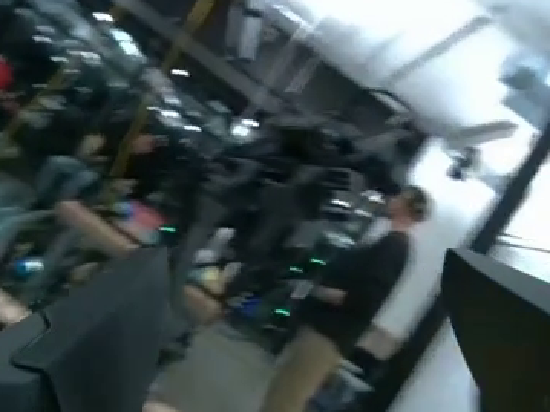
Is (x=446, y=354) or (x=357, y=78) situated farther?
(x=357, y=78)

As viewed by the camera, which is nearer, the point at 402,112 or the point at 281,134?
the point at 281,134

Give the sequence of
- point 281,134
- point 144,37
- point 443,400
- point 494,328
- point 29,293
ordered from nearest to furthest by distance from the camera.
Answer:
point 494,328 < point 281,134 < point 29,293 < point 443,400 < point 144,37

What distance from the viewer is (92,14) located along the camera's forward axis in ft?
14.930

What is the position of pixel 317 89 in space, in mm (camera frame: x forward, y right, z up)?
(4820, 417, 1139)

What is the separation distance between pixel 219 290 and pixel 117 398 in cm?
221.9

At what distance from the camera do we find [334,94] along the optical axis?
15.892 feet

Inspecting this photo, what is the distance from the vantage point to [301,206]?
56.3 cm

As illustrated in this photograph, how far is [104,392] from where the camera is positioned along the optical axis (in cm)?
7.4

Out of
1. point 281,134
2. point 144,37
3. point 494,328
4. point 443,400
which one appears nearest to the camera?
point 494,328

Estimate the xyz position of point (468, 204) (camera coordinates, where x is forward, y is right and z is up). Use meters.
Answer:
(4.772, 1.845, 0.017)

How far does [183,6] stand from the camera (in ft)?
15.166

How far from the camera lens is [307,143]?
59.8 centimetres

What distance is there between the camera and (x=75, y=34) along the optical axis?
4524mm

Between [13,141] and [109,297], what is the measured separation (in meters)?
4.944

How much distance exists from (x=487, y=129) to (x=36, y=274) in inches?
145.35

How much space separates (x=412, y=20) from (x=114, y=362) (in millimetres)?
3923

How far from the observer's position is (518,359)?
0.082 metres

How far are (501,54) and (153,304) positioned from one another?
3727 mm

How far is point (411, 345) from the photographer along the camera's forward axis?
30.81 inches

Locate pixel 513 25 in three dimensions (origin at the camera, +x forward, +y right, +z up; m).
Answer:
(2.999, 1.463, 1.108)

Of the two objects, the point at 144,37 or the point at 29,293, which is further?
the point at 144,37

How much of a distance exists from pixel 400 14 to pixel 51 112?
311.0 cm
